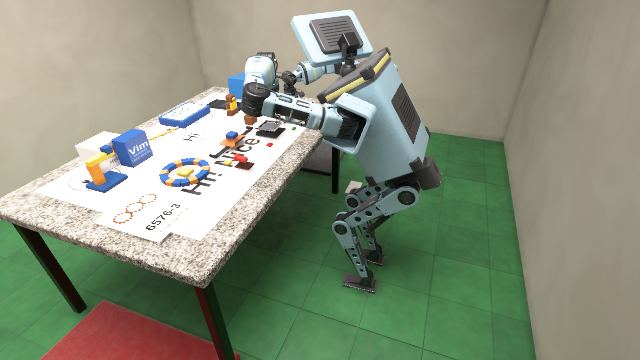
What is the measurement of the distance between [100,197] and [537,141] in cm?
251.5

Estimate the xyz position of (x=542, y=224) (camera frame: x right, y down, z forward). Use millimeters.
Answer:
(1212, 242, 1825)

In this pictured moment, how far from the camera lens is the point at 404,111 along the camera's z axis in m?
1.365

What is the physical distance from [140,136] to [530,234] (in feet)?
7.237

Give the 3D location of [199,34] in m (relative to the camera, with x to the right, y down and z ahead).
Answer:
(-1.405, -1.697, 3.907)

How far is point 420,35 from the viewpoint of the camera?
3.085 m

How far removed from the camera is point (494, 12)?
2794 millimetres

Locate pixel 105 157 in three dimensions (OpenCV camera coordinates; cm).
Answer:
(-92.5, -9.7, 144.4)

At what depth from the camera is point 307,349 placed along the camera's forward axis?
5.308 ft

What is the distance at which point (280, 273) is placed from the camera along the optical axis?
2005mm

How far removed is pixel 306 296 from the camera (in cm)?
186.8

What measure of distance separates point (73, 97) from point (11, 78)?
0.438m

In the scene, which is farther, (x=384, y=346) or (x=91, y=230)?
(x=384, y=346)

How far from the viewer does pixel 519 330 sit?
1.680m

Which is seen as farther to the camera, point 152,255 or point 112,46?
point 112,46

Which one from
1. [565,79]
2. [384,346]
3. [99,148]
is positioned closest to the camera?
[99,148]

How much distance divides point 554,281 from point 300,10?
309.4 centimetres

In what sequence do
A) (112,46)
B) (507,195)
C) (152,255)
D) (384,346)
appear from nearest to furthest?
(152,255), (384,346), (507,195), (112,46)

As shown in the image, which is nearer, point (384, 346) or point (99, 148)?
point (99, 148)

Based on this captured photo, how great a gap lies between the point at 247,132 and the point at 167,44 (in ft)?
7.897

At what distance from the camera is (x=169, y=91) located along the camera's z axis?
3.724 metres

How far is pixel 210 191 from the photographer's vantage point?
1.432 metres

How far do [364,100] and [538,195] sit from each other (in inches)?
54.83
